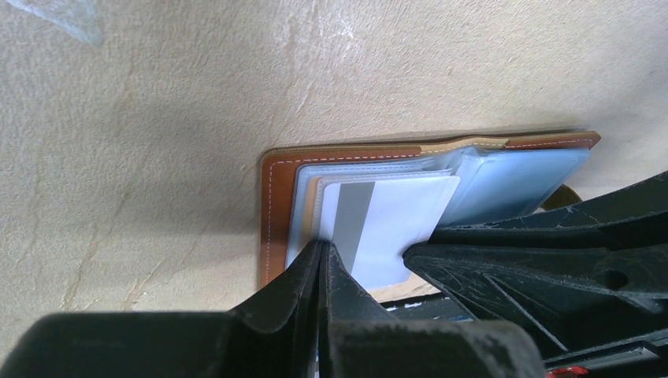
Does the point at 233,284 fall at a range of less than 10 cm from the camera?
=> No
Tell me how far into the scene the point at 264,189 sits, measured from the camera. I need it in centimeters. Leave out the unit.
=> 11.9
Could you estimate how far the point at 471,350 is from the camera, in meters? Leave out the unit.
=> 0.031
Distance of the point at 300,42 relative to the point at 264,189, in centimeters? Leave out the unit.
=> 5.2
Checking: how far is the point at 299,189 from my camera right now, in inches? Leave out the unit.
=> 4.8
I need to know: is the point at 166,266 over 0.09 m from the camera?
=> Yes
